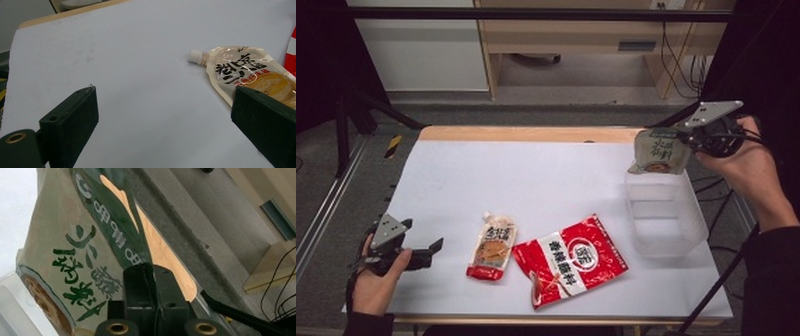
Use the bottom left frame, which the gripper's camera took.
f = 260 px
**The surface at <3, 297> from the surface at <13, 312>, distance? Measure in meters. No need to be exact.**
Estimated: 0.02 meters.

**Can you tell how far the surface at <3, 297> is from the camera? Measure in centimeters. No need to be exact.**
I'd estimate 27 centimeters.

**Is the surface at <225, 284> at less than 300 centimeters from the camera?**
Yes

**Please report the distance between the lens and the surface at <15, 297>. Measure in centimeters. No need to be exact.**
Close to 28 centimeters.

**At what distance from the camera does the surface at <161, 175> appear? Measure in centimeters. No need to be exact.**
Maybe 157 centimeters.

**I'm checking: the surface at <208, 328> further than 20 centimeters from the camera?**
No

